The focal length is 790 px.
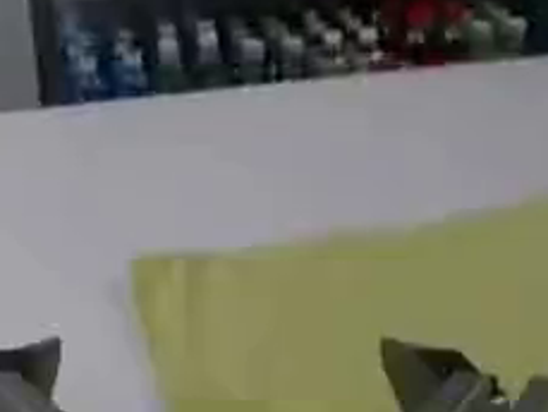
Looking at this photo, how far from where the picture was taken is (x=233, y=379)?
33.7 cm

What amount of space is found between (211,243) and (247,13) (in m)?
1.183

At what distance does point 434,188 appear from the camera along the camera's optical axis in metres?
0.490

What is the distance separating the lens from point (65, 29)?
145.4 centimetres

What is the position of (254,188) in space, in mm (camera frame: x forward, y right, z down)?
(485, -13, -11)

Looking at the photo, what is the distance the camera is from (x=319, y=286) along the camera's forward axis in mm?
397

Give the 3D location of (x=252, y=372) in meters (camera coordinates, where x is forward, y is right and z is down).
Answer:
(0.342, -0.010, 0.070)

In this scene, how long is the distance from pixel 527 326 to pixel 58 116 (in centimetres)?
36.1

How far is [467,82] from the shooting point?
0.639 meters

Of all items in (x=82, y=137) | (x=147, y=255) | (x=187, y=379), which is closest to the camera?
(x=187, y=379)

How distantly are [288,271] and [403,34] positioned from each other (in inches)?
43.93

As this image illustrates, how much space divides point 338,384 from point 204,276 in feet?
0.319

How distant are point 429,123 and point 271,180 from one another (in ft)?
0.465

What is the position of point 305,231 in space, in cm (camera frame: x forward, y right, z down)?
(44.3, 1.5, 1.3)

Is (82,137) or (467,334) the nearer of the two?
(467,334)

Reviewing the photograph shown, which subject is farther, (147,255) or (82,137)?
(82,137)

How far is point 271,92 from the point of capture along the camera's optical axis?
2.020ft

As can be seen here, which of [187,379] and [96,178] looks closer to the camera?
[187,379]

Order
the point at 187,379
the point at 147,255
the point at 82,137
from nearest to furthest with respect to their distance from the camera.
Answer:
the point at 187,379 → the point at 147,255 → the point at 82,137

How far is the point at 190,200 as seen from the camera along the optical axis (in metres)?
0.469

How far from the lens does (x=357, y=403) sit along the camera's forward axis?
327mm

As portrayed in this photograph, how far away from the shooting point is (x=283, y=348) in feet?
1.169

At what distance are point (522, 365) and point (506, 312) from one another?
37 mm
